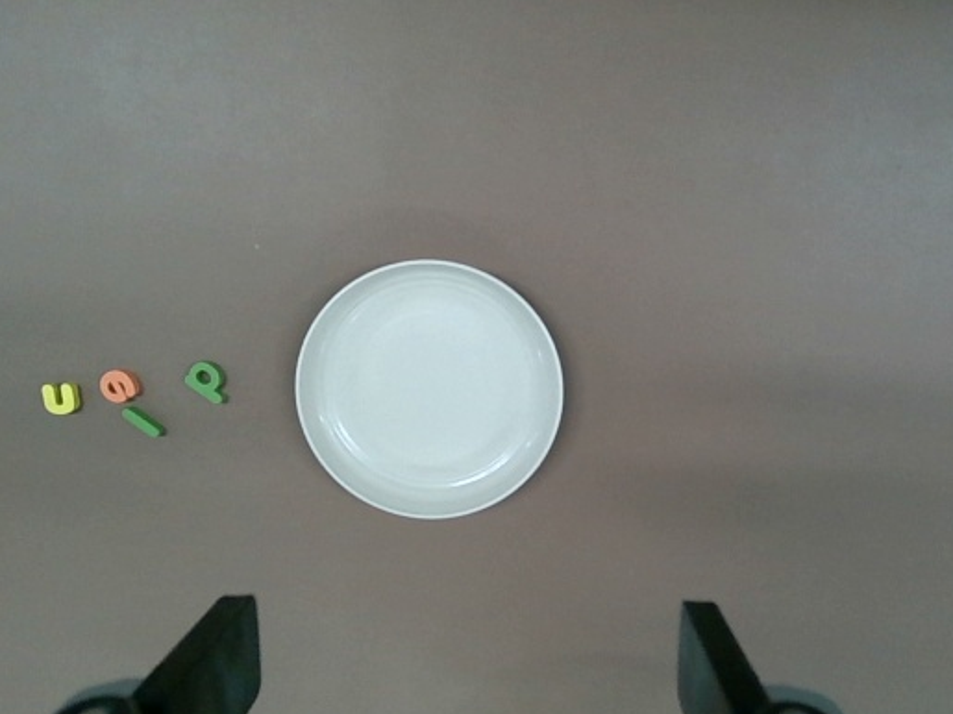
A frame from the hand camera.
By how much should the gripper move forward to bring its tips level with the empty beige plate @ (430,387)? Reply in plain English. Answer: Around 39.0 cm forward.
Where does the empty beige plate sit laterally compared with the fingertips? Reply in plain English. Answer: Best guess: 5.7 cm to the left.
